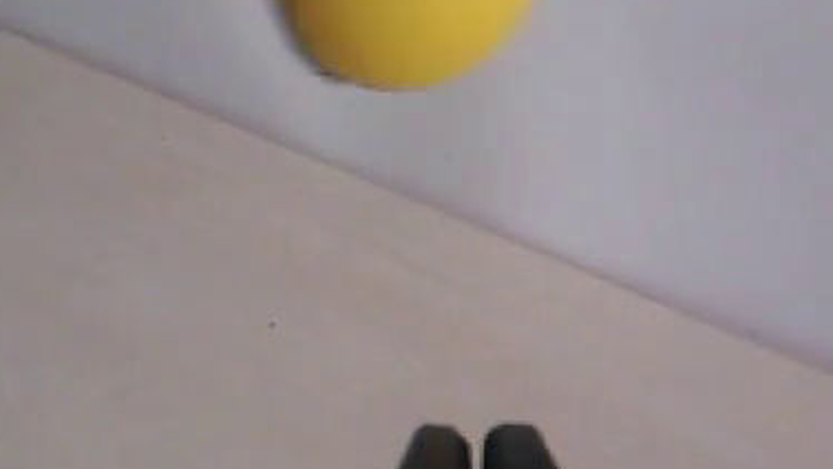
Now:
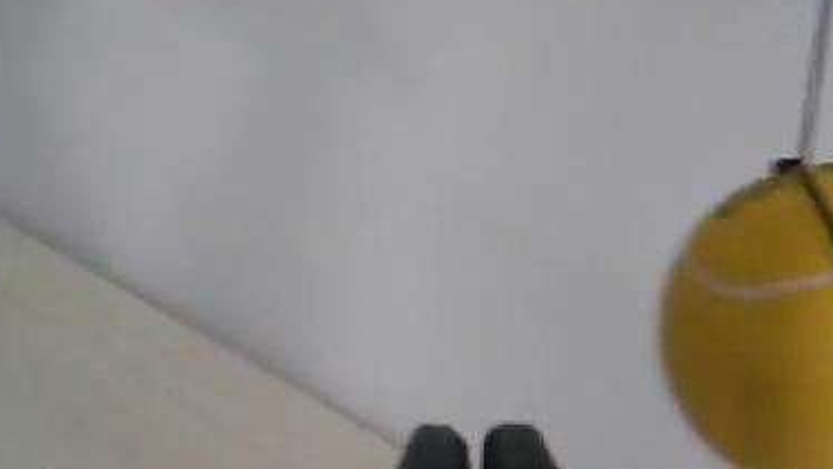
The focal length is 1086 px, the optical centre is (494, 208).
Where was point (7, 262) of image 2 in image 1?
[201, 145]
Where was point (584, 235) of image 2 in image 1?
[769, 32]
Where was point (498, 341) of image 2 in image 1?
[687, 158]
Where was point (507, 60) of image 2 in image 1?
out of view
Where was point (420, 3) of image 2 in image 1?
out of view
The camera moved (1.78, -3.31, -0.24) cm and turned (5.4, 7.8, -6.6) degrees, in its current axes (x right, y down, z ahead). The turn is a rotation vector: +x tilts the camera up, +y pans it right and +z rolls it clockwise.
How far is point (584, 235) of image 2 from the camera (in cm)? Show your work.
In image 1: (769, 32)
Lens distortion: small
Corrected for the turn = (769, 32) rotated by (-5.4, -7.8, 6.6) degrees = (626, 162)
Shift in y = 162 - 235 = -73 px
Pixels from centre = 162 - 208 = -46 px
Depth = (focal length * move down - pixels from centre * move ahead) / shift = (1086 * (-3.31) - (-46) * (-0.24)) / (-73) = (-3594.66 - 11.04) / (-73) = -3605.7 / (-73) = 49.4 cm
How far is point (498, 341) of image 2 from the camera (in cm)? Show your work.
In image 1: (687, 158)
Lens distortion: small
Corrected for the turn = (687, 158) rotated by (-5.4, -7.8, 6.6) degrees = (536, 274)
Shift in y = 274 - 341 = -67 px
Pixels from centre = 274 - 208 = 66 px
Depth = (focal length * move down - pixels from centre * move ahead) / shift = (1086 * (-3.31) - 66 * (-0.24)) / (-67) = (-3594.66 - (-15.84)) / (-67) = -3578.82 / (-67) = 53.4 cm
